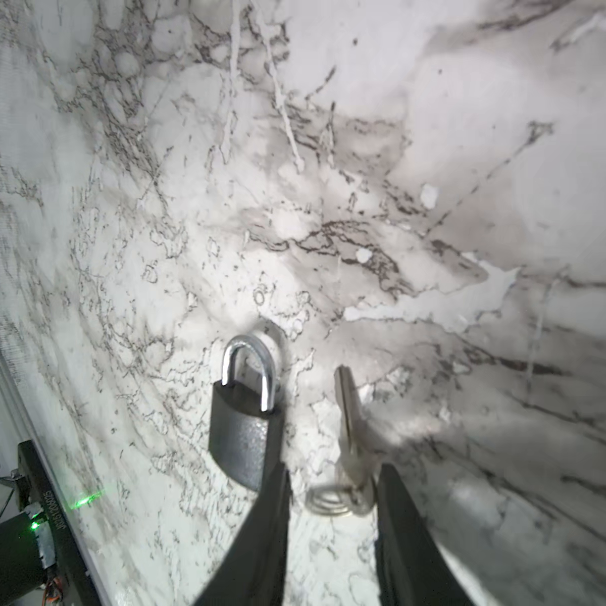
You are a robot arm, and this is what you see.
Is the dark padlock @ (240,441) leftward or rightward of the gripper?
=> left
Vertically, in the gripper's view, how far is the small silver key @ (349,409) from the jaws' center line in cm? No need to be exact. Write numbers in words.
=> up by one centimetre
